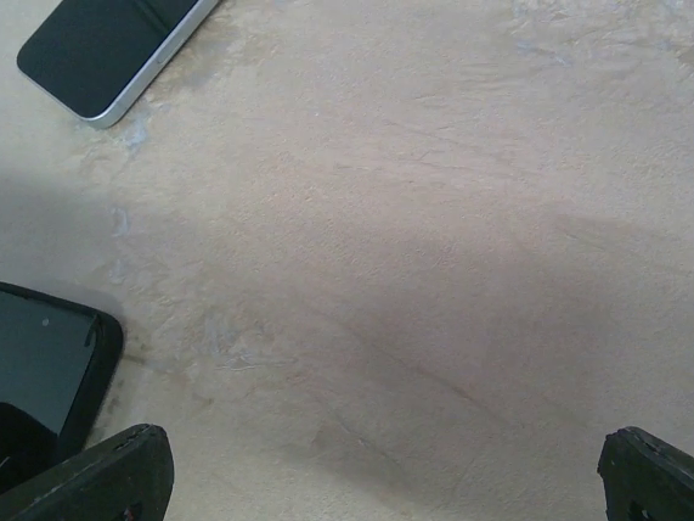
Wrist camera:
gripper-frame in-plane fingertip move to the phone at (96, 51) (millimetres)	left: 138, up: 75
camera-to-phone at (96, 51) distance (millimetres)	222
